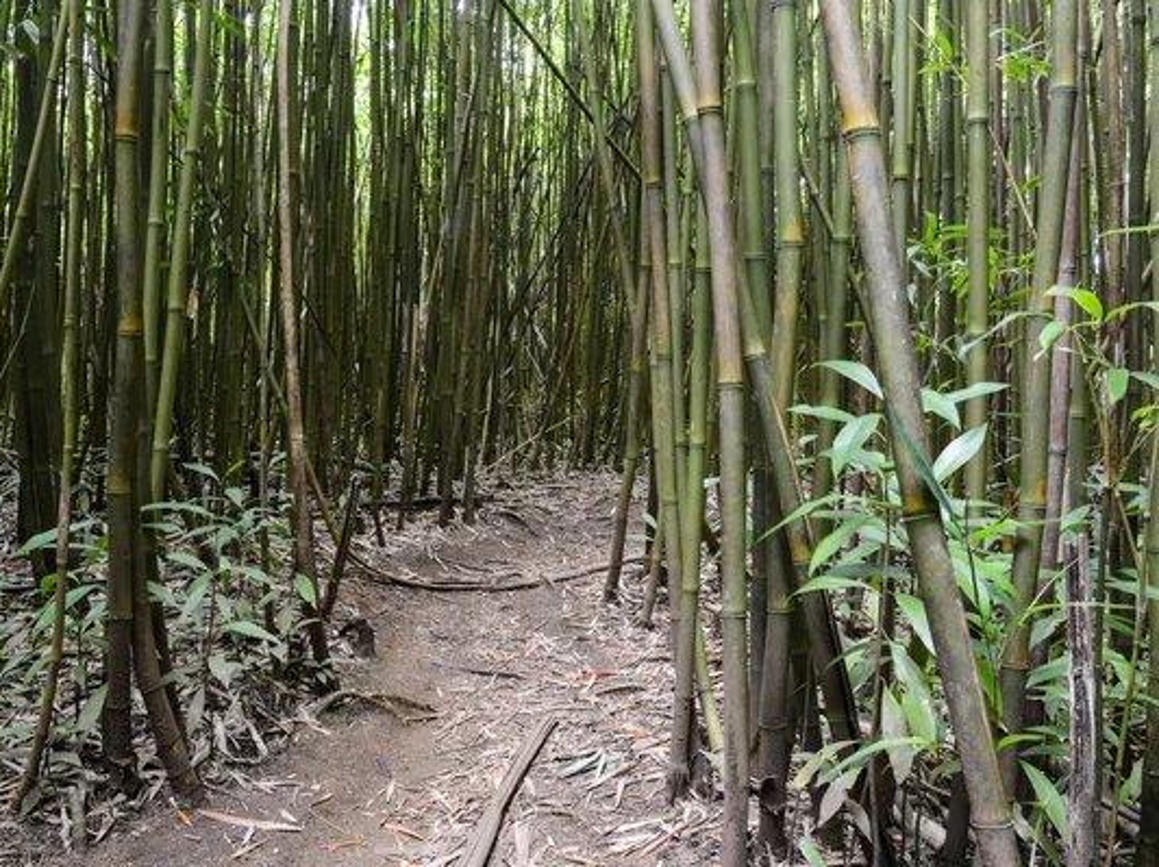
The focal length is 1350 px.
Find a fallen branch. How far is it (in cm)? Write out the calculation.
Pixel: (479, 583)
Edge pixels: (357, 566), (640, 559)
Apparent size = √((640 − 357)² + (566 − 559)²) = 283 px
Physical size ≈ 101.7 cm
Depth = focal length × physical size ÷ apparent size = 1350 × 101.7 ÷ 283 = 485.1 cm
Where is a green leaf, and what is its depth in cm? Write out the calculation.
Pixel: (920, 461)
Edge pixels: (888, 403), (949, 516)
Apparent size = √((949 − 888)² + (516 − 403)²) = 128 px
Physical size ≈ 18.3 cm
Depth = focal length × physical size ÷ apparent size = 1350 × 18.3 ÷ 128 = 193.0 cm
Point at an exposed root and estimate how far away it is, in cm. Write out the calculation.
Pixel: (375, 702)
Edge pixels: (312, 705), (435, 711)
Apparent size = √((435 − 312)² + (711 − 705)²) = 123 px
Physical size ≈ 34.6 cm
Depth = focal length × physical size ÷ apparent size = 1350 × 34.6 ÷ 123 = 379.8 cm
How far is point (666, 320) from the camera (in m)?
2.949
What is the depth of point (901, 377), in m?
1.971
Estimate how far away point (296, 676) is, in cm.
373.4
